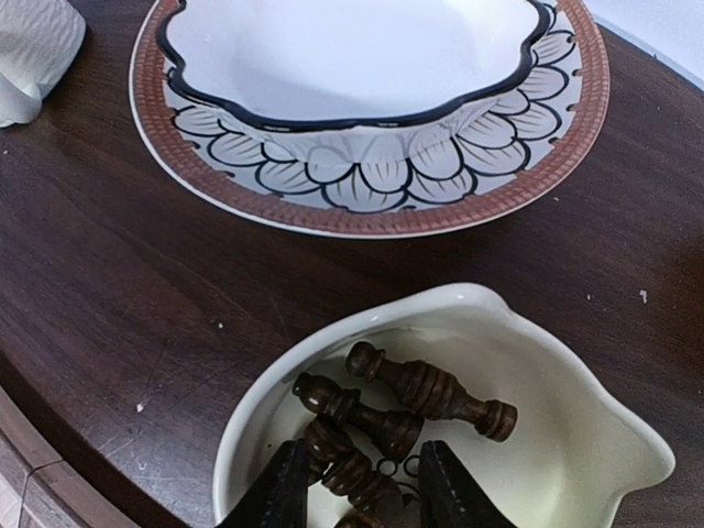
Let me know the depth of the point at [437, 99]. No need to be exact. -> approximately 14cm
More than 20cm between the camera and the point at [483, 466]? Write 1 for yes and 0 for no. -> 0
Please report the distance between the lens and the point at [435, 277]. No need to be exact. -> approximately 14cm
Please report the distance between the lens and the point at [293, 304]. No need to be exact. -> approximately 14cm
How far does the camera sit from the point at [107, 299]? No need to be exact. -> approximately 14cm
